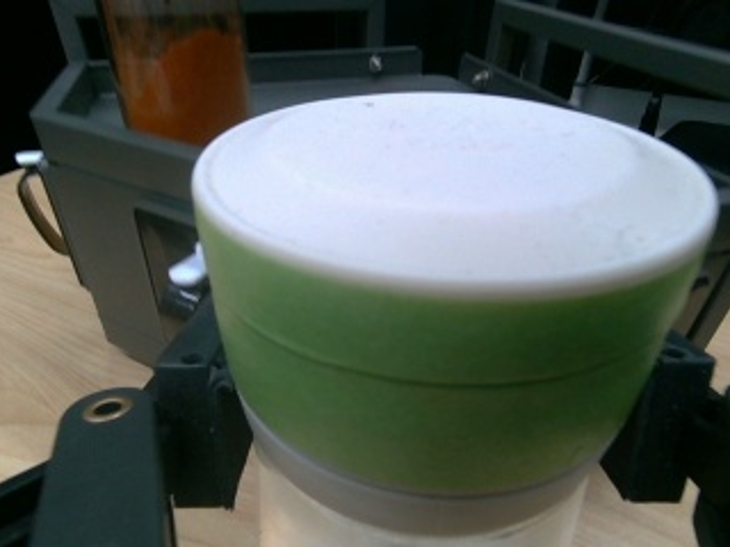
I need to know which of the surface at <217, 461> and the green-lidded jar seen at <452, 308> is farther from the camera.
The surface at <217, 461> is further.
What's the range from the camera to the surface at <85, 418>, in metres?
Looks like 0.064 m.
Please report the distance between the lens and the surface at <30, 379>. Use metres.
Roughly 0.255 m from the viewpoint.
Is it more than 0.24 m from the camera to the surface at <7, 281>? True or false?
True.
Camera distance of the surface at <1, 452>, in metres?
0.220 m.
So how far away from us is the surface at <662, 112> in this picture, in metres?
1.792 m from the camera.
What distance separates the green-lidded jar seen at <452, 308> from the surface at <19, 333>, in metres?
Straight line: 0.316 m.
